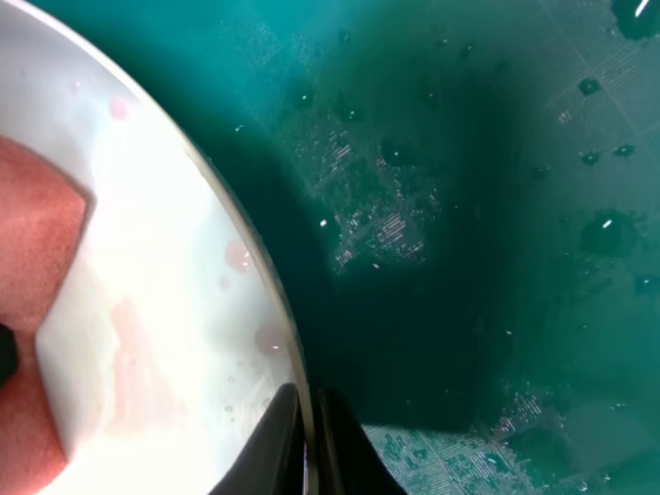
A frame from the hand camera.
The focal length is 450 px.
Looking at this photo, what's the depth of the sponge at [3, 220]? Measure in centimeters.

The sponge at [3, 220] sits about 9.1 centimeters away.

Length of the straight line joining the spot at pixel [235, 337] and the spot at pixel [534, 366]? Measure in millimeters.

I get 59 millimeters.

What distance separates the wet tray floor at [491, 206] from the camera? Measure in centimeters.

Looks like 8.1 centimeters.

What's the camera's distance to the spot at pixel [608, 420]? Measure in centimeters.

That's 8.4 centimeters.

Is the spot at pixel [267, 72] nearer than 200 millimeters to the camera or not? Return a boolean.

True

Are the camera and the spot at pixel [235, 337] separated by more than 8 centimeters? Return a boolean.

True

